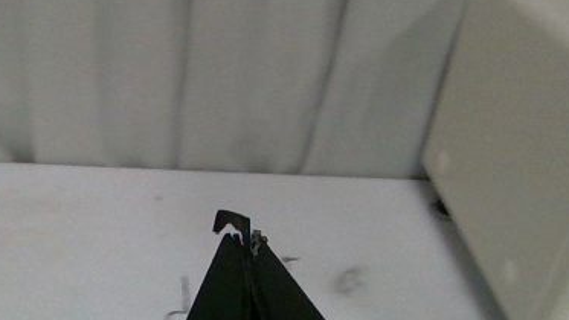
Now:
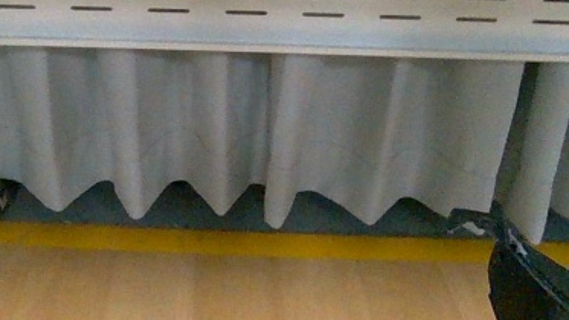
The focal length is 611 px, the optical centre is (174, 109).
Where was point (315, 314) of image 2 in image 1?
out of view
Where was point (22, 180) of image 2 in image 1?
hidden
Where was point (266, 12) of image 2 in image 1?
hidden
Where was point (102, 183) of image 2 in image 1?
hidden
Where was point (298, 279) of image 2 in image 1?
hidden
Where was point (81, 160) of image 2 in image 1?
hidden
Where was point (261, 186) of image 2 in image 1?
hidden
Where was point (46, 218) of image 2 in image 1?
hidden
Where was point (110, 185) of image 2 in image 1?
hidden
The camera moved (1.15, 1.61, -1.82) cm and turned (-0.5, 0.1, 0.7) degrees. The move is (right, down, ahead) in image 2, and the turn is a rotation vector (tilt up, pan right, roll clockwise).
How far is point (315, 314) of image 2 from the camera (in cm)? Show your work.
Same point in image 1: out of view, so can't triangulate
Depth ≈ 78.0 cm
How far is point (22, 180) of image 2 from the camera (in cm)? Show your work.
Same point in image 1: hidden, so can't triangulate
Depth ≈ 89.3 cm
